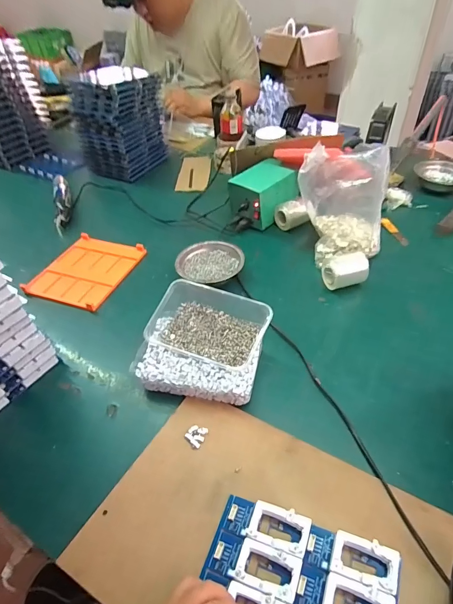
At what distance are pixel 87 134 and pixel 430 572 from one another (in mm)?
1131

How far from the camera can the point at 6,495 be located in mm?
464

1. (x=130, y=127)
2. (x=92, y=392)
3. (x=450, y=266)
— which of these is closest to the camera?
(x=92, y=392)

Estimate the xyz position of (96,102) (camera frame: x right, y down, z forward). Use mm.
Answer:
(-309, -468, 940)

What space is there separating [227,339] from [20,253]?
55.8 cm

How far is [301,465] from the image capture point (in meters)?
0.42

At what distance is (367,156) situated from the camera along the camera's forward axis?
0.60m

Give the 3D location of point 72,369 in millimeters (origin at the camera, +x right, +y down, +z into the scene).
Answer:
(-244, 111, 563)

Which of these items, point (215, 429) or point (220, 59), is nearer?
point (215, 429)

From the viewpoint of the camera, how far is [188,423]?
46.5 cm

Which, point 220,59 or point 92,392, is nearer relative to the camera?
point 92,392

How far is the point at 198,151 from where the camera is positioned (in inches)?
44.74

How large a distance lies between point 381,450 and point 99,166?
981 mm

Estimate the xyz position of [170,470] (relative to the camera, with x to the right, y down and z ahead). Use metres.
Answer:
(-0.071, 0.215, 0.426)

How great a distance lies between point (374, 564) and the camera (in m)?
0.33

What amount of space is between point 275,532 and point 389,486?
146mm

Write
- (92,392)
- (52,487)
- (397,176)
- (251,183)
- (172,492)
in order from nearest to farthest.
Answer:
(172,492) → (52,487) → (92,392) → (251,183) → (397,176)

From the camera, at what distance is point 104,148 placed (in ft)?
3.31

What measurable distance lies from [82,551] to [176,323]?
31.7 cm

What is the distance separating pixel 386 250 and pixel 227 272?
1.068 feet

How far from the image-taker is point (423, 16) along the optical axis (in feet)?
5.81

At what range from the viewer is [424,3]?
1745 millimetres

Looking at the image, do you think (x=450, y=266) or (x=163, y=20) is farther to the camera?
(x=163, y=20)
